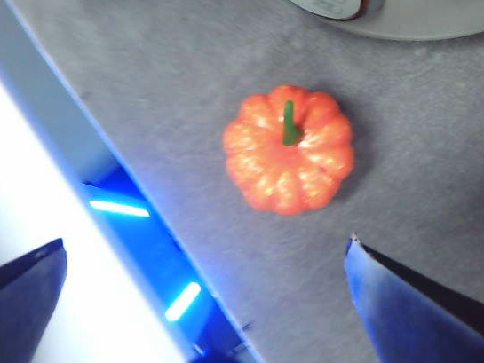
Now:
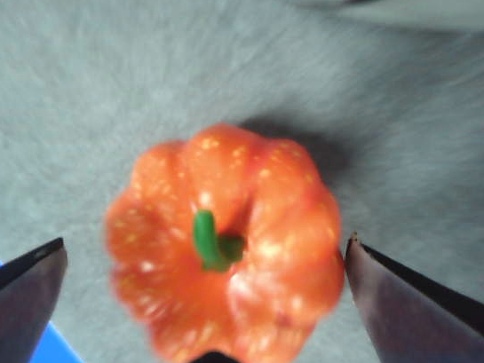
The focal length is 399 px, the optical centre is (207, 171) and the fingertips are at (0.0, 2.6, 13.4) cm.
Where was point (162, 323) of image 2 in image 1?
[255, 172]
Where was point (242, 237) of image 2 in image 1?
[301, 129]
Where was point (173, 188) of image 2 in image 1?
[263, 109]
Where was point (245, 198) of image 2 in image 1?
[303, 111]
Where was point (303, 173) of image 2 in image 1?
[328, 103]
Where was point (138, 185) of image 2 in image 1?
[244, 111]
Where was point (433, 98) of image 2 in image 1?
[400, 84]
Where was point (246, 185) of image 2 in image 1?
[303, 106]
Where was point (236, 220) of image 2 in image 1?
[299, 120]
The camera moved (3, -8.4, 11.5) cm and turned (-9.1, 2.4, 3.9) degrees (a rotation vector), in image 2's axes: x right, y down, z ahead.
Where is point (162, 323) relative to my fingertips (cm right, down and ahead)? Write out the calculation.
Same point in image 1: (255, 172)
Lens distortion: small
Corrected for the turn = (255, 172) rotated by (9.1, -2.4, -3.9) degrees = (236, 106)
Disparity in y = 106 - 323 = -217 px
Pixels from centre = 106 - 171 = -65 px
Depth = (focal length * move down - pixels from centre * move ahead) / disparity = (399 * (-8.4) - (-65) * 11.5) / (-217) = (-3351.6 - (-747.5)) / (-217) = -2604.1 / (-217) = 12.0 cm
Right of the camera = (x - centre x) * depth / focal length = (162 - 207) * 12.0 / 399 = -1.4 cm
Down from the camera = (y - centre y) * depth / focal length = (323 - 171) * 12.0 / 399 = 4.6 cm
From the fingertips = (right, down, depth) - fingertips = (-1.4, 4.6, 12.0) - (0.0, 2.6, 13.4) = (-1.4, 2.0, -1.4) cm
Between the fingers? maybe
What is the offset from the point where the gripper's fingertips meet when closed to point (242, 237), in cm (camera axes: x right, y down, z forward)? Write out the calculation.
Same point in image 1: (301, 129)
Lens distortion: small
Corrected for the turn = (301, 129) rotated by (9.1, -2.4, -3.9) degrees = (281, 58)
Disparity in y = 58 - 237 = -179 px
Pixels from centre = 58 - 171 = -113 px
Depth = (focal length * move down - pixels from centre * move ahead) / disparity = (399 * (-8.4) - (-113) * 11.5) / (-179) = (-3351.6 - (-1299.5)) / (-179) = -2052.1 / (-179) = 11.5 cm
Right of the camera = (x - centre x) * depth / focal length = (242 - 207) * 11.5 / 399 = 1.0 cm
Down from the camera = (y - centre y) * depth / focal length = (237 - 171) * 11.5 / 399 = 1.9 cm
From the fingertips = (right, down, depth) - fingertips = (1.0, 1.9, 11.5) - (0.0, 2.6, 13.4) = (1.0, -0.7, -1.9) cm
Between the fingers? maybe
